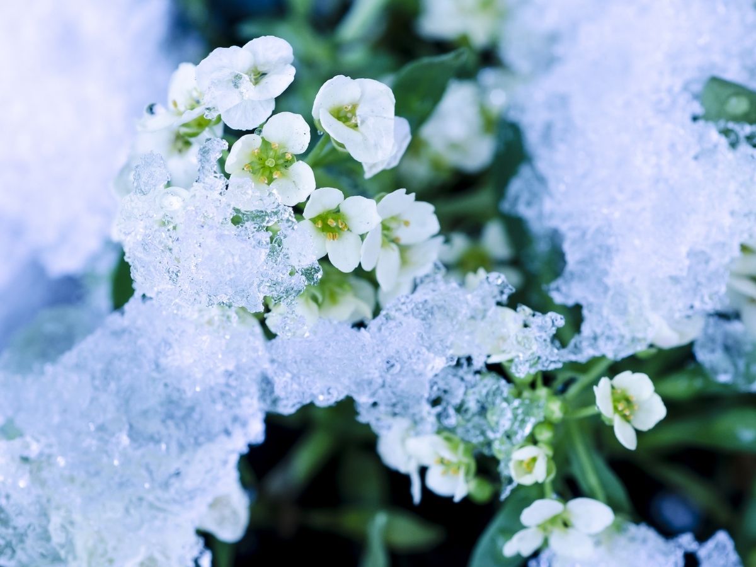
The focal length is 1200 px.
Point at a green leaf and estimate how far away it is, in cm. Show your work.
Pixel: (393, 533)
Opposite edges: (305, 514), (443, 537)
Size in pixels = sqrt((443 - 305)^2 + (537 - 514)^2) = 140 px
True size ≈ 1.1 cm
Depth = focal length * true size / size in pixels = 1200 * 1.1 / 140 = 9.4 cm
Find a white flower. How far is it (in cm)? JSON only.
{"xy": [560, 526], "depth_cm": 7.6}
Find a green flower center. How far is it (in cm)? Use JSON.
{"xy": [269, 162], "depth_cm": 6.9}
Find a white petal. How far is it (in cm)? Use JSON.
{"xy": [248, 114], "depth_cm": 6.8}
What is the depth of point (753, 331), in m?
0.081
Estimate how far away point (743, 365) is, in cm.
8.2
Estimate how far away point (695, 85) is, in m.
0.082
